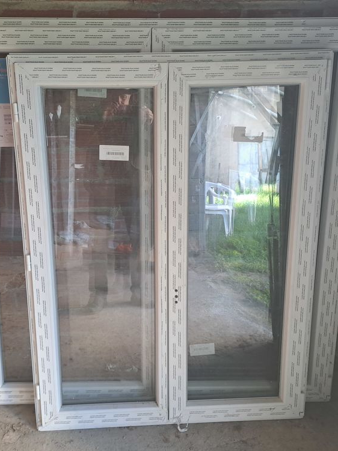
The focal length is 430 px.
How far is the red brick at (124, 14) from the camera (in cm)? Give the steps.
Edges: (77, 13), (161, 13)
Actual span ≈ 29.0 cm
Apparent span = 161 − 77 = 84 px
Distance from the camera = focal length × actual span / apparent span = 430 × 29.0 / 84 = 148.5 cm
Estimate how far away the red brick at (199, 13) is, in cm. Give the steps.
Edges: (158, 13), (241, 13)
Actual span ≈ 28.8 cm
Apparent span = 241 − 158 = 83 px
Distance from the camera = focal length × actual span / apparent span = 430 × 28.8 / 83 = 149.2 cm
